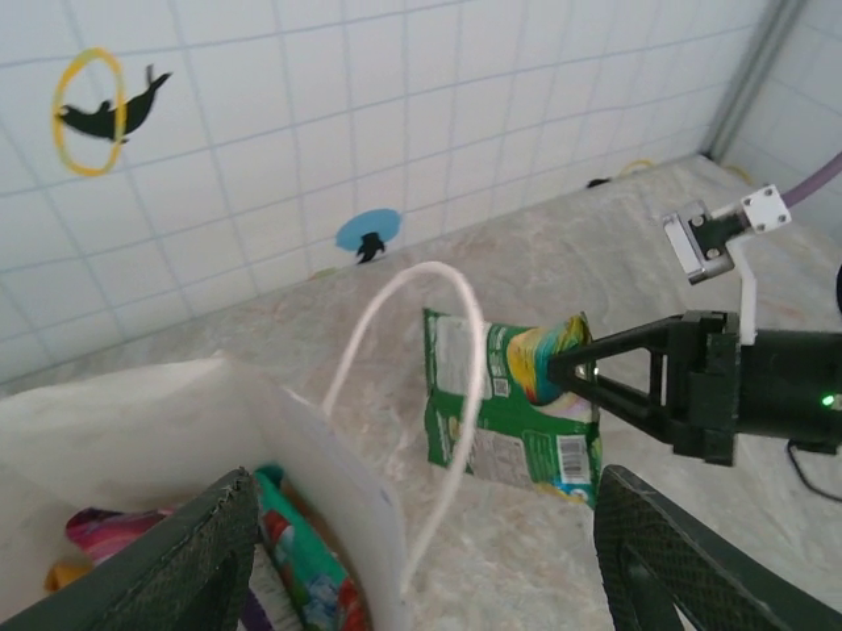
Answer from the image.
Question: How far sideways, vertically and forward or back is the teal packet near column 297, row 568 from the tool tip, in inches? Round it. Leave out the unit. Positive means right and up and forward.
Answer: [-3, -8, +5]

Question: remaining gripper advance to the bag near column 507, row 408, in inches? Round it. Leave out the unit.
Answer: 8

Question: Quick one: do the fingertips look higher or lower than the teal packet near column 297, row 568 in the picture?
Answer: higher

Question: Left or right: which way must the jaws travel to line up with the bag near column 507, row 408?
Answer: right

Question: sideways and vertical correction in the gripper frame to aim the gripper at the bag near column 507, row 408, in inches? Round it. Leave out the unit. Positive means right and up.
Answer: [+2, -5]

